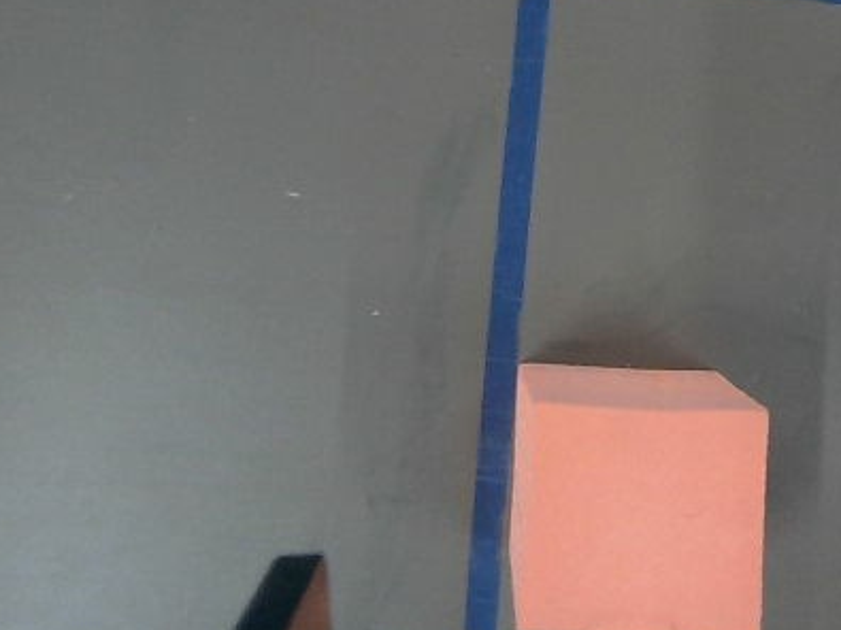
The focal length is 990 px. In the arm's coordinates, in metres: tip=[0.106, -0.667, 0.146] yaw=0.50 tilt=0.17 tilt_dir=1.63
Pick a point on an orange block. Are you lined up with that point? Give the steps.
Orange block: at (637, 462)
Going straight down, the gripper lands at: (576, 467)
Offset right in the image ≈ 0.016 m
Offset up in the image ≈ 0.000 m
Image right, in the arm's axes = (cos(yaw), sin(yaw)) = (cos(0.50), sin(0.50)) = (0.878, 0.479)
Image up, in the arm's axes = (-sin(yaw), cos(yaw)) = (-0.479, 0.878)
Move = offset right * image right + offset up * image up = 0.016 * (0.878, 0.479) + 0.000 * (-0.479, 0.878) = (0.014, 0.008) m
New position = tip + move = (0.106, -0.667) + (0.014, 0.008) = (0.120, -0.659) m
Length of the move = sqrt(0.014^2 + 0.008^2) = 0.016 m
Lined up (within 0.02 m)? 0.016 < 0.02, so yes
